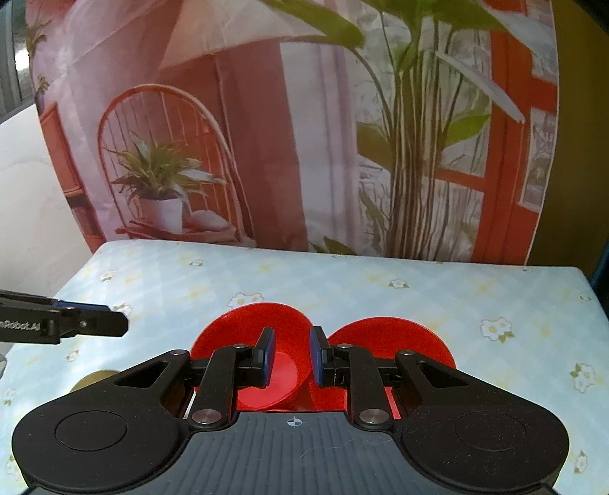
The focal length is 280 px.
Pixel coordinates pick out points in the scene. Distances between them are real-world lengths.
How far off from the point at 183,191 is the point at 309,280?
0.335 meters

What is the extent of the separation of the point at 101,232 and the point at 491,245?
1006 mm

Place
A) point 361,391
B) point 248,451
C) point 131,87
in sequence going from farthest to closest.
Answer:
1. point 131,87
2. point 361,391
3. point 248,451

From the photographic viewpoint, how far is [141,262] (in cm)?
48.9

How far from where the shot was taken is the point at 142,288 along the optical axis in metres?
0.422

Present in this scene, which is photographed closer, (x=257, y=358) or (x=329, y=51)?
(x=257, y=358)

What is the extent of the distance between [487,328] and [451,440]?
0.296 meters

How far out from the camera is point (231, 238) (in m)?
0.580

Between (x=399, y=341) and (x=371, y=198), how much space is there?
0.246 metres

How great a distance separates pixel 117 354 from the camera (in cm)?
31.2

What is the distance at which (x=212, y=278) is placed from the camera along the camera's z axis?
41.7 centimetres

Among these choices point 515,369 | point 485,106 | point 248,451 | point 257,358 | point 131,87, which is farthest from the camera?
point 131,87

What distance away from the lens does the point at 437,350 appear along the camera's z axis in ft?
0.693

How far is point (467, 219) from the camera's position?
361 mm

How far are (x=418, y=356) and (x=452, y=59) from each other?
365 millimetres

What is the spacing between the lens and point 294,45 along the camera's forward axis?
0.303 metres

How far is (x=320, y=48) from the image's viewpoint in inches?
11.68

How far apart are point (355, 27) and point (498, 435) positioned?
0.411 metres

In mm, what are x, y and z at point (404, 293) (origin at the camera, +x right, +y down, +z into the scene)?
(142, 33, 338)

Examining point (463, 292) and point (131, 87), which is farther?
point (131, 87)

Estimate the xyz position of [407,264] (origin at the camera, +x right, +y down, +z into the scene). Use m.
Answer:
(0.168, -0.003, 0.390)

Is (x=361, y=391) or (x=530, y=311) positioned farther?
(x=530, y=311)

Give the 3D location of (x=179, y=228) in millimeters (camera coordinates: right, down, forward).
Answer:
(-253, -87, 603)
